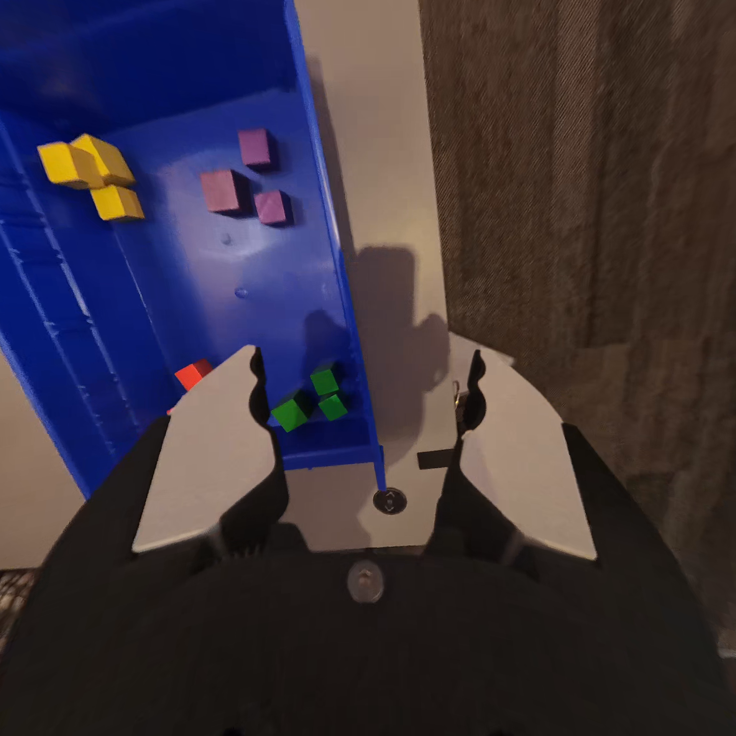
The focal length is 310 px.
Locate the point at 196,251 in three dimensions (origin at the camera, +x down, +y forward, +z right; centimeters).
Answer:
(-9.7, 25.6, -14.2)

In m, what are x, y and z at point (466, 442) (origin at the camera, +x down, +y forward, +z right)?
(0.019, 0.079, 0.025)

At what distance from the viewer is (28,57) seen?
0.163 meters

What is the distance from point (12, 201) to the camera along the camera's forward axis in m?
0.194

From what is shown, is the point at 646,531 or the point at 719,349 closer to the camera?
the point at 646,531

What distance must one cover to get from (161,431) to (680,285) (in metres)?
1.288

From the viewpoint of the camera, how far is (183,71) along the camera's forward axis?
0.189 m

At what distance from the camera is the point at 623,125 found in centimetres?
79.2

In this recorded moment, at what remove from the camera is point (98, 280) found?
0.781 feet

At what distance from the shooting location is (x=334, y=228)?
5.93 inches

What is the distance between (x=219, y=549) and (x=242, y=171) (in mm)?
263

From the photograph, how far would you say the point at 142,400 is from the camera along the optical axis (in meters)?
0.264

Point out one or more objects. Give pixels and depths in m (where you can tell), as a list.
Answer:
- round black button [390,501]: 0.327 m
- red cube [192,374]

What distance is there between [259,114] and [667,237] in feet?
3.708

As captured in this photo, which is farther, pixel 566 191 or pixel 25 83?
pixel 566 191

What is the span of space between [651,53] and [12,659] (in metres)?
1.289

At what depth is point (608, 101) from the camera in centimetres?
77.9

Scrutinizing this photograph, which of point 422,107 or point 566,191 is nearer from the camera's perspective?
point 422,107
